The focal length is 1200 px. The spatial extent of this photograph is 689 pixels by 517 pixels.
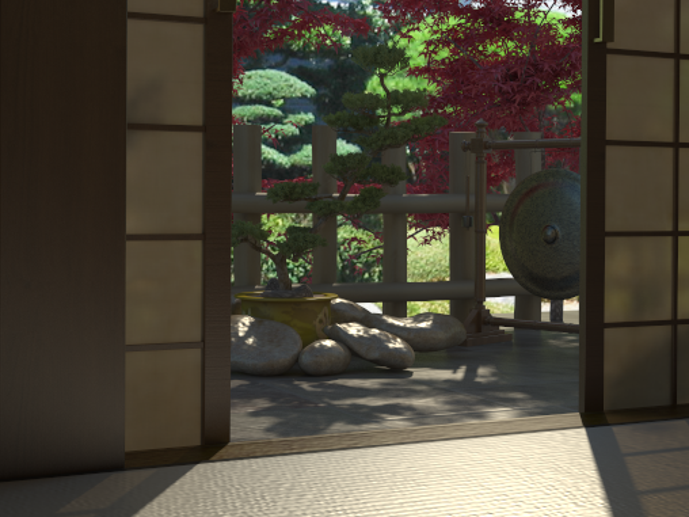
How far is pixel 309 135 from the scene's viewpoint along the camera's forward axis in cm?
958

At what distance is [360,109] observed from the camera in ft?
16.3

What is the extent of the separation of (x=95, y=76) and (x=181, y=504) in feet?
2.88

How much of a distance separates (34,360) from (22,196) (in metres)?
0.33

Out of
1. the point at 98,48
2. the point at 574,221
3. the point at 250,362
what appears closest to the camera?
the point at 98,48

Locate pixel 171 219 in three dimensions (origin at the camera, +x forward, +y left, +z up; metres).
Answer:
(2.74, 0.40, 0.09)

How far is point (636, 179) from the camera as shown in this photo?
132 inches

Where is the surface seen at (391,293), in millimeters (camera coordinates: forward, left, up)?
(5860, -226, -170)

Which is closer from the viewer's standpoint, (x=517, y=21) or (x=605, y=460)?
(x=605, y=460)

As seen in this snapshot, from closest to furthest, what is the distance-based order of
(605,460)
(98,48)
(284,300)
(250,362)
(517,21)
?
(98,48)
(605,460)
(250,362)
(284,300)
(517,21)

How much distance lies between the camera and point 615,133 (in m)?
3.31

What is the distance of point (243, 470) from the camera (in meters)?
2.49

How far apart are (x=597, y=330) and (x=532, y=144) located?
2.29m

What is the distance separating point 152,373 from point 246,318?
6.72ft

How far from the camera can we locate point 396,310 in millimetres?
5989

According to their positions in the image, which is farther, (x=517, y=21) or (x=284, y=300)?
(x=517, y=21)

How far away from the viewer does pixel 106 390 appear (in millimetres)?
2486

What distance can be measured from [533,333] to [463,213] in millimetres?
702

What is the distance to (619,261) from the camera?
3.34m

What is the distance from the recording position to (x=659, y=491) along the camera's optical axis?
7.74ft

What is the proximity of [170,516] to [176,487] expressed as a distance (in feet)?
0.68

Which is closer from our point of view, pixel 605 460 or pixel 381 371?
pixel 605 460

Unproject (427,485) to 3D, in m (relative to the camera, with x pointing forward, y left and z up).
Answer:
(2.39, -0.16, -0.44)
